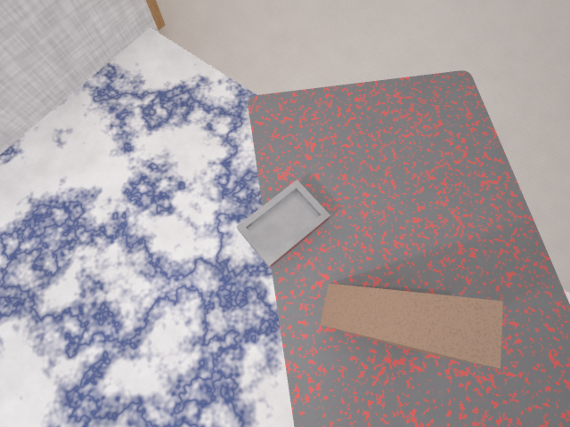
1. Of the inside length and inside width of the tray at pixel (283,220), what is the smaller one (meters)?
0.05
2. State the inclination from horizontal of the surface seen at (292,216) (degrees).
0
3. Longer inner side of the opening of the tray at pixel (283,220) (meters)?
0.08
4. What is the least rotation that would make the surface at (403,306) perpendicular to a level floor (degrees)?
40
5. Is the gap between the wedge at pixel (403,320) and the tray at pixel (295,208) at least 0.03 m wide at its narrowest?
Yes
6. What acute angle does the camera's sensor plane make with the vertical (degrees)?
71
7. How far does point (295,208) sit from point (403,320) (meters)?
0.18
